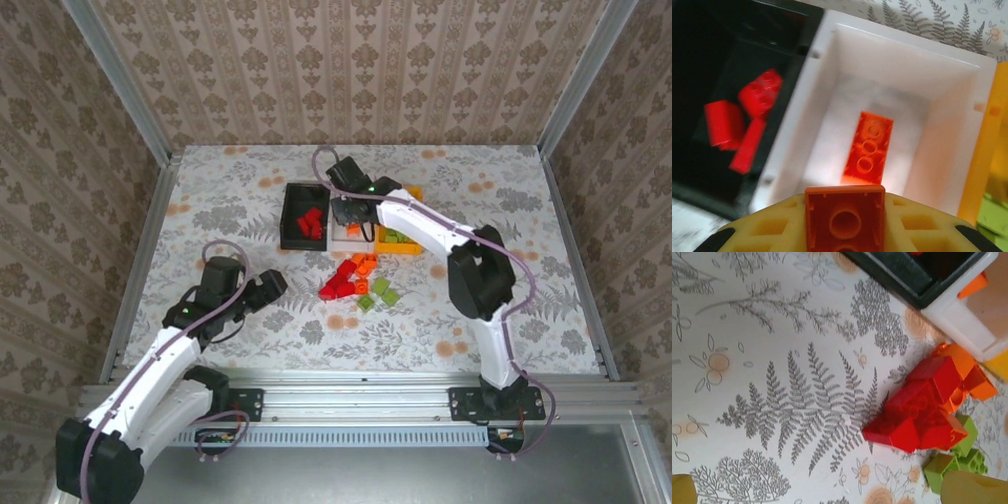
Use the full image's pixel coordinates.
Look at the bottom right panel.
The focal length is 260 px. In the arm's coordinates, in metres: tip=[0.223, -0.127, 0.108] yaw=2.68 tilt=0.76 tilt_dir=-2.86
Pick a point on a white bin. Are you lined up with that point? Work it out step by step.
White bin: at (958, 329)
Going straight down, the gripper lands at: (735, 445)
Error right in the picture ~ 0.211 m
Error up in the picture ~ 0.096 m
Picture right, in the arm's axes = (cos(yaw), sin(yaw)) = (cos(2.68), sin(2.68)) = (-0.895, 0.445)
Picture up, in the arm's axes = (-sin(yaw), cos(yaw)) = (-0.445, -0.895)
Move = error right * picture right + error up * picture up = 0.211 * (-0.895, 0.445) + 0.096 * (-0.445, -0.895) = (-0.232, 0.008) m
New position = tip + move = (0.223, -0.127) + (-0.232, 0.008) = (-0.009, -0.119) m
Length of the move = sqrt((-0.232)**2 + 0.008**2) = 0.232 m
Lined up (within 0.02 m)? 0.232 >= 0.02, so no
